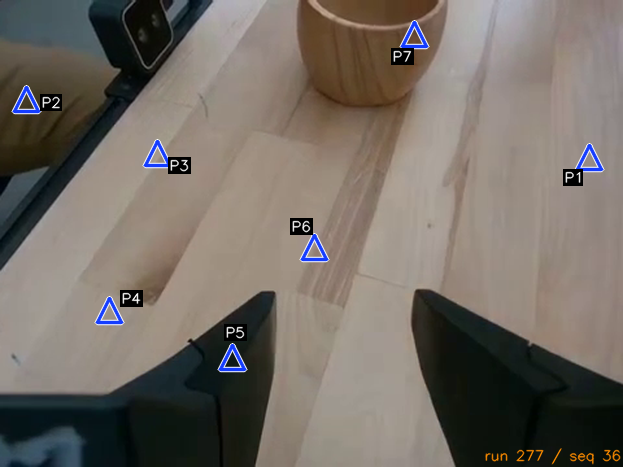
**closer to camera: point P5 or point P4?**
Point P5.

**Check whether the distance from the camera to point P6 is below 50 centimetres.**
Yes.

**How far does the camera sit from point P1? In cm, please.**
Roughly 27.2 centimetres.

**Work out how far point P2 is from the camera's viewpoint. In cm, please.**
Roughly 56.5 centimetres.

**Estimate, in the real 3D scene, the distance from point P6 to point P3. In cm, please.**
Roughly 12.2 centimetres.

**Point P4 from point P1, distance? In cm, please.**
Roughly 30.4 centimetres.

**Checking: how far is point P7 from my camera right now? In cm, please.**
Roughly 24.2 centimetres.

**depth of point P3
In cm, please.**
Roughly 26.9 centimetres.

